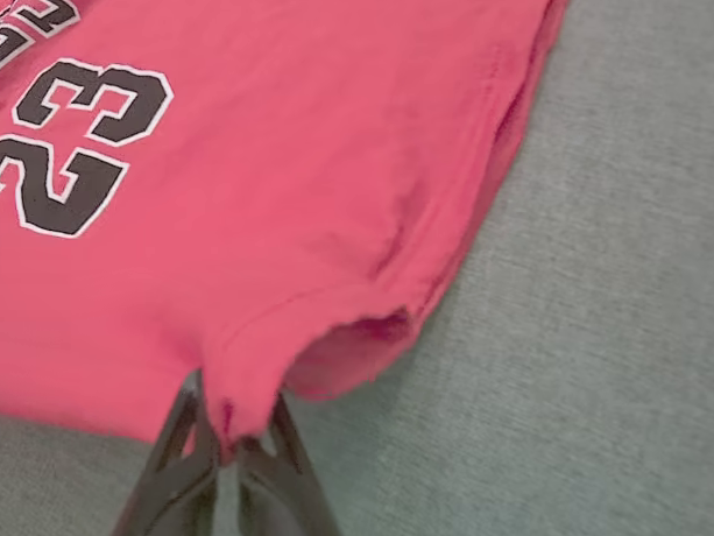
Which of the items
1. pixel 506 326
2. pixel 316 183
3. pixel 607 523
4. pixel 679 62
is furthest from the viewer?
pixel 679 62

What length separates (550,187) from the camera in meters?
0.223

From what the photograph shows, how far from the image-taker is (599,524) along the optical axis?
0.173m

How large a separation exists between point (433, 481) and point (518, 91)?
5.71 inches

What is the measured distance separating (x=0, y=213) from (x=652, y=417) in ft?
0.829

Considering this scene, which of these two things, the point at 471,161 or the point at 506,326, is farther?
the point at 471,161

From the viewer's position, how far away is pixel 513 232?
0.706ft

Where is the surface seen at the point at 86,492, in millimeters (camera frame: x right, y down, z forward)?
(-95, 79, 182)

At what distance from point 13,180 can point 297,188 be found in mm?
131

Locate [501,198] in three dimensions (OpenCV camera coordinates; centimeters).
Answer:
(4.9, -2.3, 22.2)

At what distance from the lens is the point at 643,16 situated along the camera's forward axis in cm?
26.5

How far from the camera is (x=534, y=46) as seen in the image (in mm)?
253

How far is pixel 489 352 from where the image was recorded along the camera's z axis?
196 millimetres

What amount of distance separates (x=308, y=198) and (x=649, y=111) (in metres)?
0.125

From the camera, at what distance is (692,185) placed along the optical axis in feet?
0.728

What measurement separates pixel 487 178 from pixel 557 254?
3.6cm

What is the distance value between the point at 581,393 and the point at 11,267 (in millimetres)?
205

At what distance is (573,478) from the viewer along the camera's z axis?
17.9 centimetres

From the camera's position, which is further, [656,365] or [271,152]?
[271,152]

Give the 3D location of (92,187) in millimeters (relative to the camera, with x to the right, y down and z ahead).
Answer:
(-110, -36, 231)

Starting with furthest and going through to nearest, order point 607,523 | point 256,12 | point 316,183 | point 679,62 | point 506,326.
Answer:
point 256,12 > point 679,62 > point 316,183 > point 506,326 > point 607,523

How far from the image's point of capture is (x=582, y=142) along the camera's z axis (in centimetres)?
23.2

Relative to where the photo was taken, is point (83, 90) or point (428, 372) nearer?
point (428, 372)
